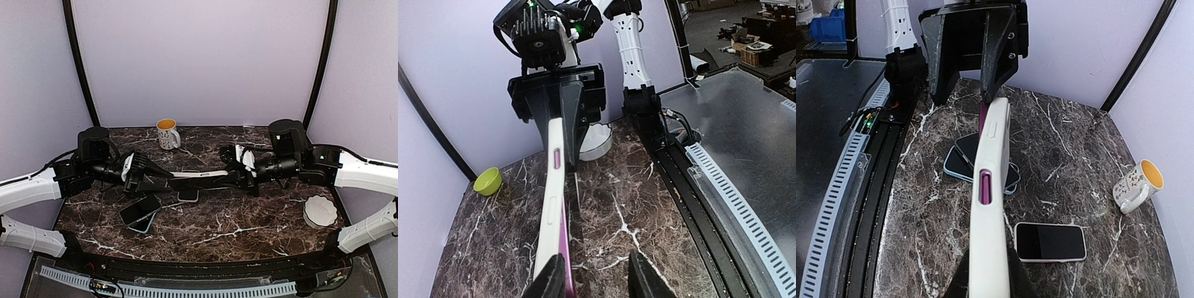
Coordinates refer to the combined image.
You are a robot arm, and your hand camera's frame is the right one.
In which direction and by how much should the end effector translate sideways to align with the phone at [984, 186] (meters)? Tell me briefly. Roughly 0.002 m to the left for the phone at [984, 186].
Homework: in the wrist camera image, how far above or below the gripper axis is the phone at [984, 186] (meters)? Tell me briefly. Estimate: 0.038 m up.
